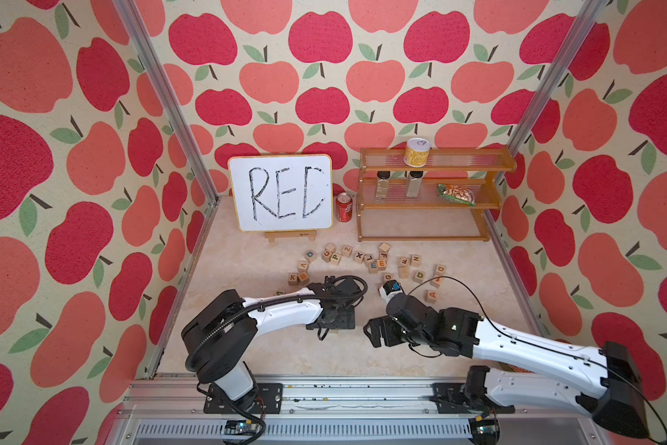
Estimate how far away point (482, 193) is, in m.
1.082
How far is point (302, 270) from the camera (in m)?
0.977
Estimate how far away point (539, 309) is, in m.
0.940
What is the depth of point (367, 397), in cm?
76.8
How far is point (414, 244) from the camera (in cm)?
107.2
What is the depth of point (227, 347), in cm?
44.0
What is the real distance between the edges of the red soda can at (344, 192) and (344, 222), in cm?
12.2
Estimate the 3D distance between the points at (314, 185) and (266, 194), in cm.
17.1
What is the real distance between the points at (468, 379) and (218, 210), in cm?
104.9
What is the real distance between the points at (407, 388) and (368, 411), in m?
0.128
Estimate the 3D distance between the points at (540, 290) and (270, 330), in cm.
90.2
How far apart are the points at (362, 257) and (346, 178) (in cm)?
36.4
